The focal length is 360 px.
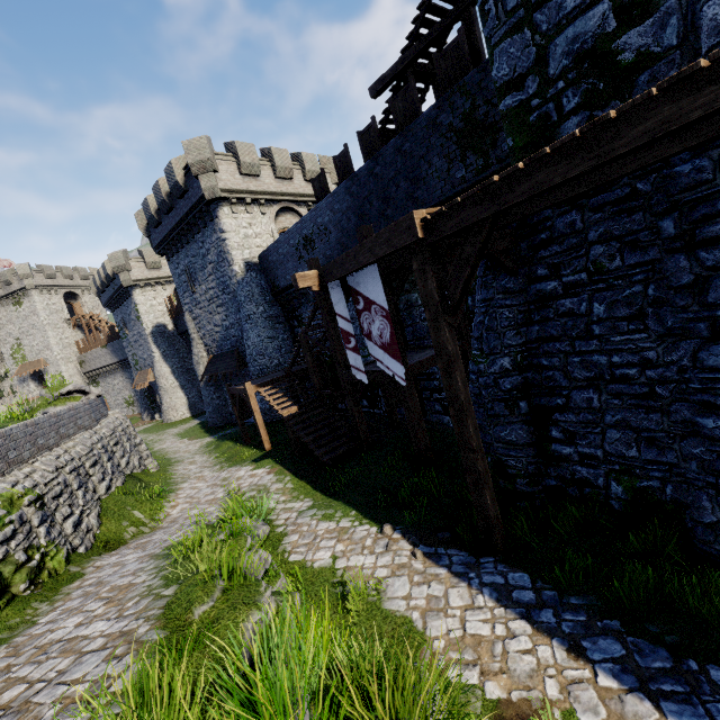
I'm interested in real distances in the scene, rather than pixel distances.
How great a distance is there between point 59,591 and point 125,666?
5.59 meters

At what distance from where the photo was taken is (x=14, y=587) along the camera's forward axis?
6.87m

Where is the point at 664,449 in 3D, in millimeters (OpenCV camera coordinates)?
(4646, 1365, 5496)

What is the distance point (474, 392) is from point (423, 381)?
676 cm

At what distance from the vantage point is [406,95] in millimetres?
12070

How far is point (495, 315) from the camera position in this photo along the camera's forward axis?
7.35m

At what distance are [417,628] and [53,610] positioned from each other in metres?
6.41

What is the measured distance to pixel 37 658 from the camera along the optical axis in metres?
4.61

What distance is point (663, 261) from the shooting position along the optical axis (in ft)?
17.4

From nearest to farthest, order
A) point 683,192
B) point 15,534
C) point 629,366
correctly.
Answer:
point 683,192 < point 629,366 < point 15,534

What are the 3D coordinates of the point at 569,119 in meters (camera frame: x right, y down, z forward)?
(3.57, -4.09, 6.12)

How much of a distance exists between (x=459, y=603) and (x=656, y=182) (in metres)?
6.89

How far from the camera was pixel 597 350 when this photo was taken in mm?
6102

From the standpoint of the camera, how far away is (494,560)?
6281 millimetres

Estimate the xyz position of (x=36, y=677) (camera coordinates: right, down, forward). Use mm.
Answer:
(-3689, 3624, 4105)

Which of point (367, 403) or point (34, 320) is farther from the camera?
point (34, 320)

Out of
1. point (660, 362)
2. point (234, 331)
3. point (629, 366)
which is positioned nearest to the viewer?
point (660, 362)

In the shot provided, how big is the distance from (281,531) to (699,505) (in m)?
8.08

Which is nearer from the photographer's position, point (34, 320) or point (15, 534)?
point (15, 534)

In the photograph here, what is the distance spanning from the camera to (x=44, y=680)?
3988 millimetres

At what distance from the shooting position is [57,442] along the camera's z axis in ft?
36.9

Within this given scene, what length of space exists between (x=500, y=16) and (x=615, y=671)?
10109 mm

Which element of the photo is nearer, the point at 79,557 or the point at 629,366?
the point at 629,366
